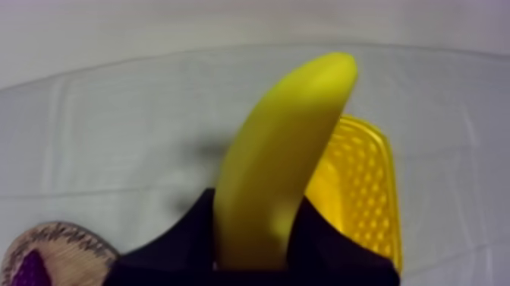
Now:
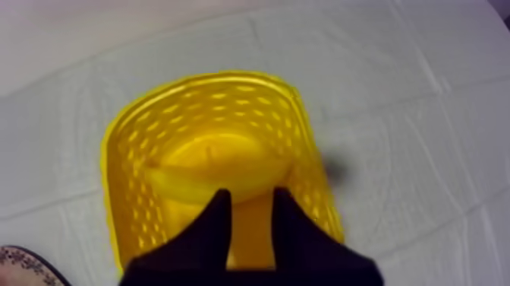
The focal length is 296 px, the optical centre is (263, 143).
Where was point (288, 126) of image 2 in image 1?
[371, 164]
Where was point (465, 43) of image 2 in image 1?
[502, 105]
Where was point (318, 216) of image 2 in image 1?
[382, 239]
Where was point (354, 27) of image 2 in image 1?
[419, 76]
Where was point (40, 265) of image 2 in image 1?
[101, 246]
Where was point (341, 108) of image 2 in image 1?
[400, 148]
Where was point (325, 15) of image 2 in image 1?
[398, 60]
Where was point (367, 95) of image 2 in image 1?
[421, 141]
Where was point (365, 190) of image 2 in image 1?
[407, 220]
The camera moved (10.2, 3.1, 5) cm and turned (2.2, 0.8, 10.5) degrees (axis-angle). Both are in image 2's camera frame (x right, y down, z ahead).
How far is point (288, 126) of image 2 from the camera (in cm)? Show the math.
Match in image 1: (371, 164)
Lens distortion: too large to triangulate
Estimated depth ≈ 27.8 cm
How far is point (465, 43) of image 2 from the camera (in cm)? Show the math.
Match in image 1: (502, 105)
Lens distortion: too large to triangulate
Estimated depth ≈ 41.5 cm
